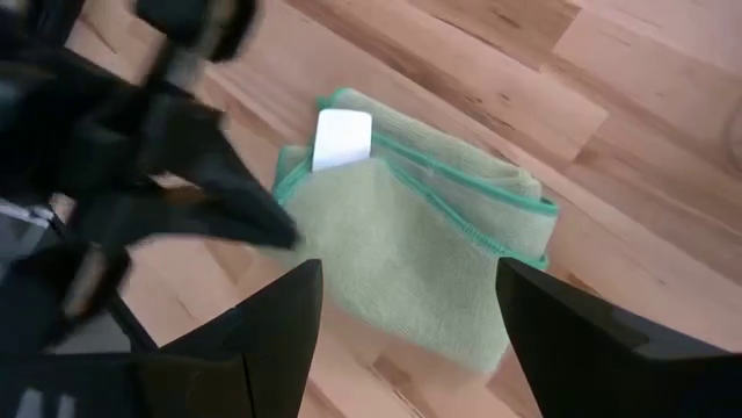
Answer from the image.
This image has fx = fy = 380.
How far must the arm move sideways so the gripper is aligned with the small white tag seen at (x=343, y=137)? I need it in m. left 0.032
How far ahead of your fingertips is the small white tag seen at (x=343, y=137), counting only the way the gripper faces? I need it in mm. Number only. 154
